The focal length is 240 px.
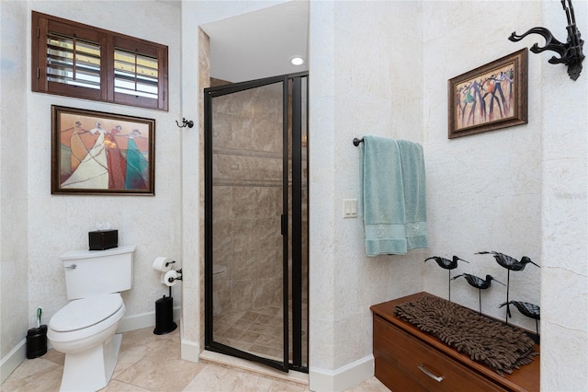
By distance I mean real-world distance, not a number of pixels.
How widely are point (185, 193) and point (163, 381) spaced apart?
1225 mm

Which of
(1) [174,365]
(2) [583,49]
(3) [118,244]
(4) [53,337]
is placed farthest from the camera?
(3) [118,244]

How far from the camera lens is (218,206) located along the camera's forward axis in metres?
1.83

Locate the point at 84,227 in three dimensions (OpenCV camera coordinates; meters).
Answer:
(-1.73, 0.26, 2.02)

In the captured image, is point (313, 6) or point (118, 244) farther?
point (118, 244)

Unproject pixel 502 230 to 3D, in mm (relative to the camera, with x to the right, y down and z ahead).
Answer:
(1223, 202, 1436)

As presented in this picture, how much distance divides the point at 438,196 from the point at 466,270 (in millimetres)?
520

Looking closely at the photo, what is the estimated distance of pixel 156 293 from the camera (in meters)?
2.26

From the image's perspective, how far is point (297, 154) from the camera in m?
1.61

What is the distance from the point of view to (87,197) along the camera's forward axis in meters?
2.03

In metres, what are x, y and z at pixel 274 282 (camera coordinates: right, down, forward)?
(-0.14, 0.62, 1.74)

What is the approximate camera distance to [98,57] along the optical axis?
2021mm

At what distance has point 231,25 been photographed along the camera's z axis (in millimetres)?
1729

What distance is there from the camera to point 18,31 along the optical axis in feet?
5.75

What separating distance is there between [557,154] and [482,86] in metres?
0.90

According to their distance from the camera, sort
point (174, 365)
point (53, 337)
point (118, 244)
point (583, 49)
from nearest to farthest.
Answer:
1. point (583, 49)
2. point (53, 337)
3. point (174, 365)
4. point (118, 244)

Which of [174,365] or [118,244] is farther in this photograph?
[118,244]

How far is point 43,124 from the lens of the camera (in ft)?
6.20

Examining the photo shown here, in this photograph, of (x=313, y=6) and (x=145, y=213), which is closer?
(x=313, y=6)

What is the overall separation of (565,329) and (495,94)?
125 cm

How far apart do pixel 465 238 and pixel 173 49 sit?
2882 millimetres

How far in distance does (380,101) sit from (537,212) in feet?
3.49

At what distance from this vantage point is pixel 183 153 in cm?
179
